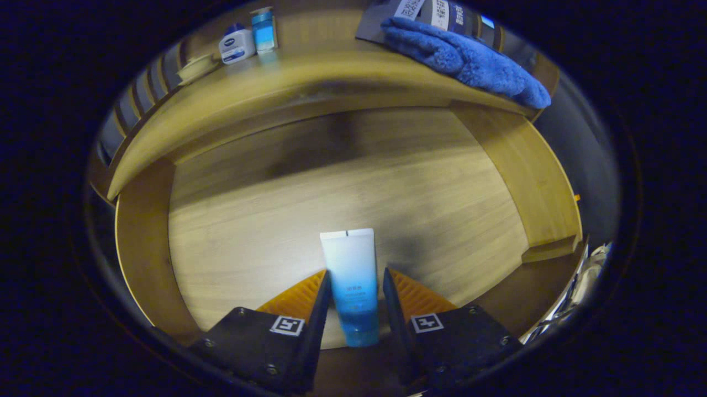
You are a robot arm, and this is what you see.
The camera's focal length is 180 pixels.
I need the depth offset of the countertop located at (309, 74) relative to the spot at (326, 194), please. -10.1 cm
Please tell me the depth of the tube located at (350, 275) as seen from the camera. 13.2 cm
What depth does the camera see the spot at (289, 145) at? 20.0 cm
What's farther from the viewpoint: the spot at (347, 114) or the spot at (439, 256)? the spot at (347, 114)
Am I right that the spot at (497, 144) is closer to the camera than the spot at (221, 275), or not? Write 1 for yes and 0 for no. 0
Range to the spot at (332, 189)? 18.4 cm
